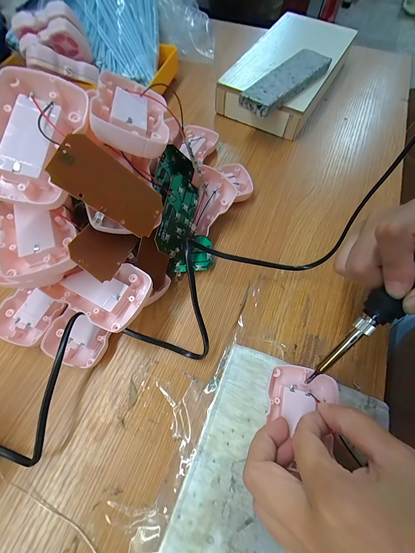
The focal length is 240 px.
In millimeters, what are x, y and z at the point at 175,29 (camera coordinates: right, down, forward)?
(-56, -428, 414)

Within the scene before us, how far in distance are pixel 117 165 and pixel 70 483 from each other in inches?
9.45

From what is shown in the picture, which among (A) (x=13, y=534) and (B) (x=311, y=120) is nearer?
(A) (x=13, y=534)

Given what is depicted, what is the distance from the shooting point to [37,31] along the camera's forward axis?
12.52 inches

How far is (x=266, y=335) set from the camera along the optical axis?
0.23 meters

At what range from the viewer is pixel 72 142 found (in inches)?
5.80

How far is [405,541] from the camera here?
9.7 centimetres

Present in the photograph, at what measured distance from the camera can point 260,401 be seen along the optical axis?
20.2 cm

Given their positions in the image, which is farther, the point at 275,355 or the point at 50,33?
the point at 50,33

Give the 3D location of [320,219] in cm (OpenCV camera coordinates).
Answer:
(14.1, -7.1, 29.7)

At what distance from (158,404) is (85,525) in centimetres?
8.9

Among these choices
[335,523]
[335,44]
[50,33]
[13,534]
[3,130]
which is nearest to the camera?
[335,523]

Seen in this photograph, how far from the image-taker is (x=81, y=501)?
0.583 feet

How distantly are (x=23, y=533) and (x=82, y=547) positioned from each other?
44mm

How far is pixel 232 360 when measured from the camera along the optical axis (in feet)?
0.71

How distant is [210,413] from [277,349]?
0.271 feet

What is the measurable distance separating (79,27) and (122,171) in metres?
0.33

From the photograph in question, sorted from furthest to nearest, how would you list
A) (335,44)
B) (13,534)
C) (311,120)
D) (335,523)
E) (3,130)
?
(335,44), (311,120), (13,534), (3,130), (335,523)

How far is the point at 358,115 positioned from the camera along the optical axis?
38.6 cm

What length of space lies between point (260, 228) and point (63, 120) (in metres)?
0.21

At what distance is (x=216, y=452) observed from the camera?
7.34 inches

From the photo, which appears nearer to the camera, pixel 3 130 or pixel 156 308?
pixel 3 130

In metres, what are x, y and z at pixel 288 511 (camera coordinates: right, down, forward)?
(0.043, 0.124, 0.126)
